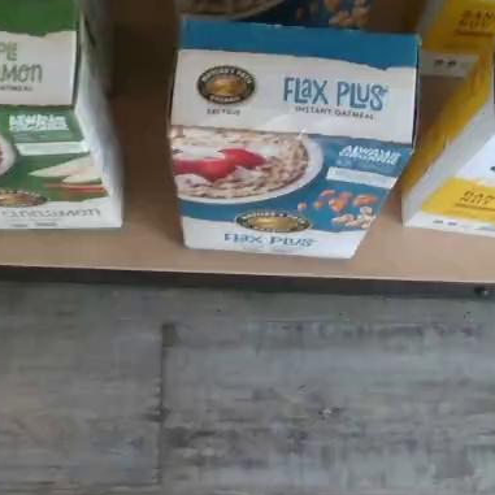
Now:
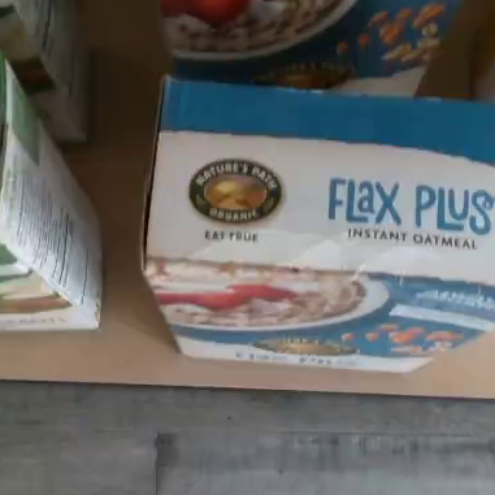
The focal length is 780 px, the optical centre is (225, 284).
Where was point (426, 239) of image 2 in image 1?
[343, 113]
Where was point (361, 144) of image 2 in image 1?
[304, 57]
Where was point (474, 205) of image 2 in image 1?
[373, 93]
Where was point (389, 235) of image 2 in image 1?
[320, 111]
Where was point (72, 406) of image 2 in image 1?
[96, 301]
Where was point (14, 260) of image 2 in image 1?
[82, 138]
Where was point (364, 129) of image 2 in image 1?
[306, 48]
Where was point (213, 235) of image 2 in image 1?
[212, 111]
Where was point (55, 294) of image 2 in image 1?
[99, 179]
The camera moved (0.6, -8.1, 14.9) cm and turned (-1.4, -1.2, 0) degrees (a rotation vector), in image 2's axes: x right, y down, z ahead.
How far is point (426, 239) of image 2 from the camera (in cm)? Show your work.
In image 1: (343, 113)
Lens distortion: small
Corrected for the turn = (343, 113) rotated by (1.4, 1.2, 0) degrees = (360, 92)
Parallax in y = 92 - 239 = -147 px
Pixels from centre = 92 - 284 = -192 px
Depth = (focal length * move down - pixels from centre * move ahead) / parallax = (780 * (-8.1) - (-192) * 14.9) / (-147) = (-6318 - (-2860.8)) / (-147) = -3457.2 / (-147) = 23.5 cm
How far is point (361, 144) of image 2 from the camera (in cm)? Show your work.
In image 1: (304, 57)
Lens distortion: small
Corrected for the turn = (304, 57) rotated by (1.4, 1.2, 0) degrees = (321, 36)
Parallax in y = 36 - 144 = -108 px
Pixels from centre = 36 - 284 = -248 px
Depth = (focal length * move down - pixels from centre * move ahead) / parallax = (780 * (-8.1) - (-248) * 14.9) / (-108) = (-6318 - (-3695.2)) / (-108) = -2622.8 / (-108) = 24.3 cm
